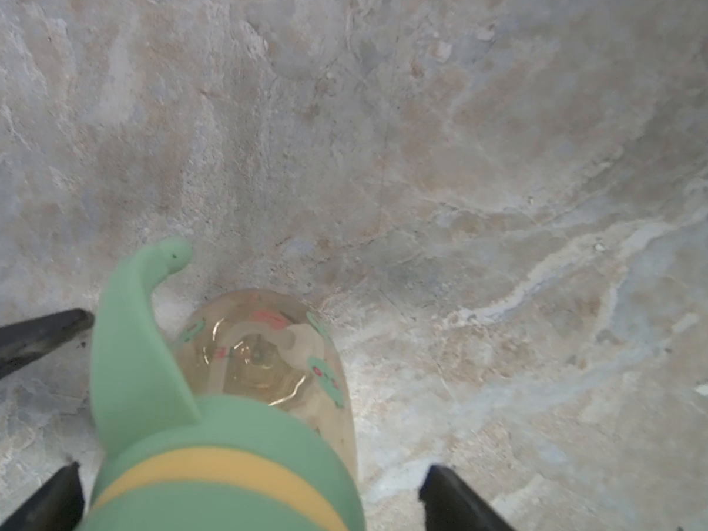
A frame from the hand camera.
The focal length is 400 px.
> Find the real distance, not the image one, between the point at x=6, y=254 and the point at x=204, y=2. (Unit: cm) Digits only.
13.5
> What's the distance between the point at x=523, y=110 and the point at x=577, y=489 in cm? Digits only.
15.8
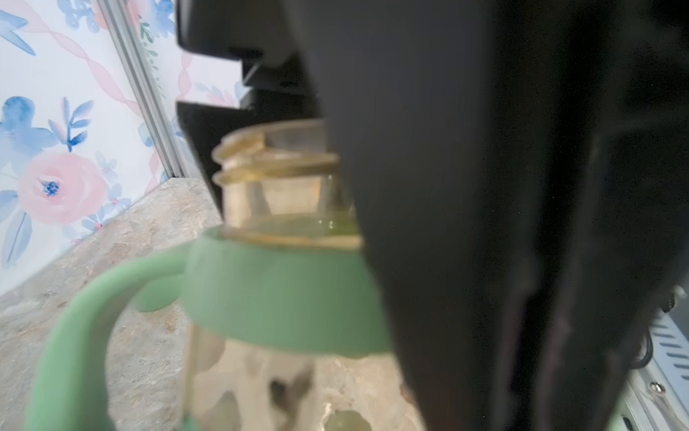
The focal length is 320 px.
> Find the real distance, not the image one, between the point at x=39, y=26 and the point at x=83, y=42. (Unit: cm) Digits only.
7.0
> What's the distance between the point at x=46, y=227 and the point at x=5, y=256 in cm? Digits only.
6.7
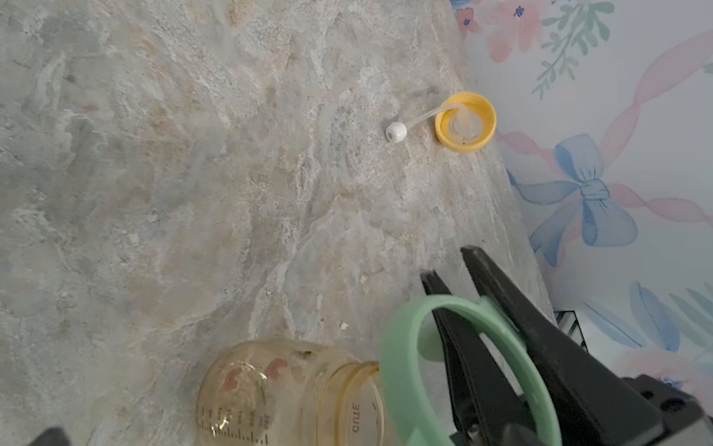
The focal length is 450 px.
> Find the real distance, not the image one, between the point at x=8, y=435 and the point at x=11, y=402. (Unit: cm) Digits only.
1.3
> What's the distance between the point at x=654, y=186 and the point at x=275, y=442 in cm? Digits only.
57.4
